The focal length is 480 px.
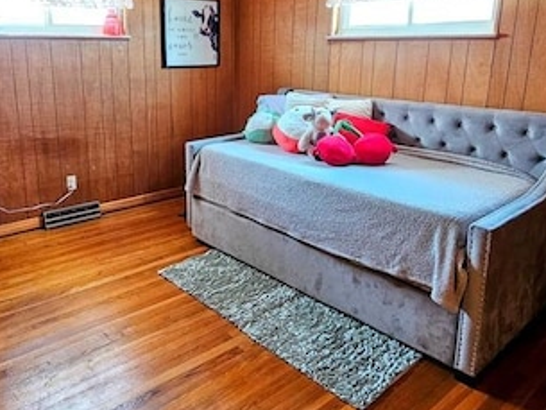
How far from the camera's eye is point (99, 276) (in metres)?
2.85

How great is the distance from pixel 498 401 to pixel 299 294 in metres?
1.03

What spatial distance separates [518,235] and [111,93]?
293 centimetres

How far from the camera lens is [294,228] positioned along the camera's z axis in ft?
8.68

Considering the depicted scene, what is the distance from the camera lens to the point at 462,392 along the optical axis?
2.12 metres

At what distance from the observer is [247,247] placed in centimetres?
300

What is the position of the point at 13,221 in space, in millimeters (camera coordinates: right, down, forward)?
(-1910, 106, 3388)

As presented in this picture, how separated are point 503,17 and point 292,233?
1.71 metres

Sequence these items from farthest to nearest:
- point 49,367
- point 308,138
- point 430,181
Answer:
point 308,138 > point 430,181 > point 49,367

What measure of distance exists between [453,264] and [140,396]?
135 cm

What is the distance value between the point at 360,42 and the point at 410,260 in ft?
6.29

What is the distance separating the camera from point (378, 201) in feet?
7.44

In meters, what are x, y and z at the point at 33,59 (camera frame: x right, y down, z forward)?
(-1.70, -1.03, 3.18)

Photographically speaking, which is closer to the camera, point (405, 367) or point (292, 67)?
point (405, 367)

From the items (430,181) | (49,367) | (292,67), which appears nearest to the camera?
(49,367)

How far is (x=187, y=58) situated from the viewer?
4.05 m

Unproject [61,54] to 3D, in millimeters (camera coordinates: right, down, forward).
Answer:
(-1555, -1109, 3307)

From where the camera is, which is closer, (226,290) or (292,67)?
(226,290)

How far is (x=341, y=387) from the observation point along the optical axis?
2077 millimetres

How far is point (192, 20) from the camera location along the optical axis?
3.98 meters

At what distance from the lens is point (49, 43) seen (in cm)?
322

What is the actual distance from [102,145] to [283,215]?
6.06 ft

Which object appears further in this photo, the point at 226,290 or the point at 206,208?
the point at 206,208
